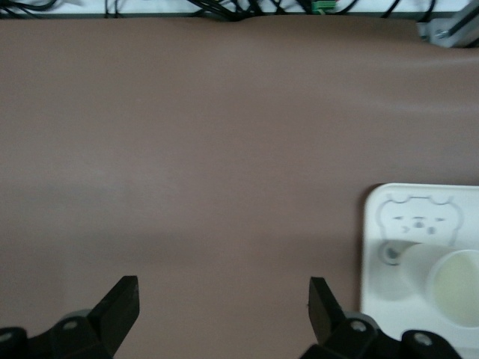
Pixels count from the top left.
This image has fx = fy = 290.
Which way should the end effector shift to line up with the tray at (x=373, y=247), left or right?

right

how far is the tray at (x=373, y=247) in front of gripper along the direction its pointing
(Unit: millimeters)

196

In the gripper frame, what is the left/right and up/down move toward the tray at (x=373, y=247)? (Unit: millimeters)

right by 175, down by 36

